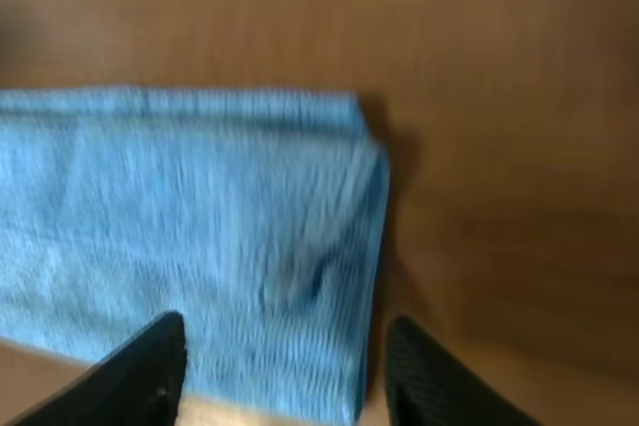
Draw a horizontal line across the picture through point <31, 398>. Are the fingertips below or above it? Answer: above
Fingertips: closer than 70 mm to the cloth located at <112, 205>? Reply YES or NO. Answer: NO
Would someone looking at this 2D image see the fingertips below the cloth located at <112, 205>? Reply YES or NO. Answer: YES
